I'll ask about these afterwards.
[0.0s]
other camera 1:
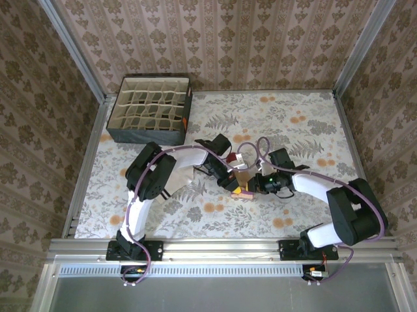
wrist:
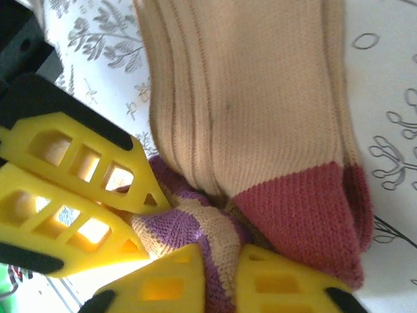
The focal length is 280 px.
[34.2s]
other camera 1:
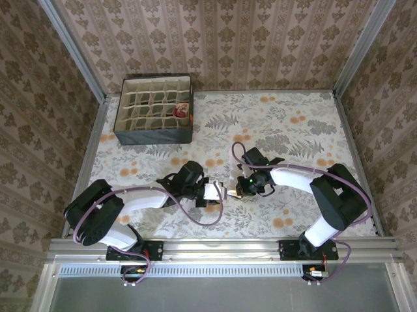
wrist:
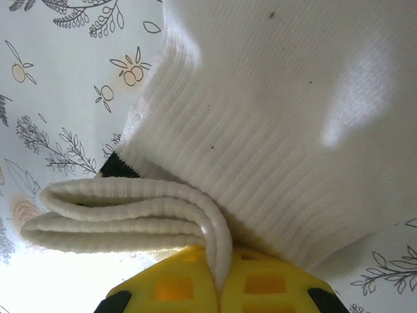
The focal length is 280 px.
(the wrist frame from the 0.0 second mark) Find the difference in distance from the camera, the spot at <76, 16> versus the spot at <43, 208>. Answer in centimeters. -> 9.6
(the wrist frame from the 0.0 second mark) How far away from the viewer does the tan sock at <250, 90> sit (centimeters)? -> 9.3
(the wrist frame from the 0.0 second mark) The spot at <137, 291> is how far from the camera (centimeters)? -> 6.4
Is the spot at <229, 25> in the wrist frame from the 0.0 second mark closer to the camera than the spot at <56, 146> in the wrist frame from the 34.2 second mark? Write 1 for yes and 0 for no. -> 1
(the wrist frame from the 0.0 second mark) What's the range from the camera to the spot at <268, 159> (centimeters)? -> 8.6
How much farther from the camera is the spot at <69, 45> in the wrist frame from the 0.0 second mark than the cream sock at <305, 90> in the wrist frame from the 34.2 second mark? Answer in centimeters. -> 12.8
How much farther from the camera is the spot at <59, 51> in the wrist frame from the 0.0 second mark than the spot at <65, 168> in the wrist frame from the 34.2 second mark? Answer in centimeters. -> 7.8
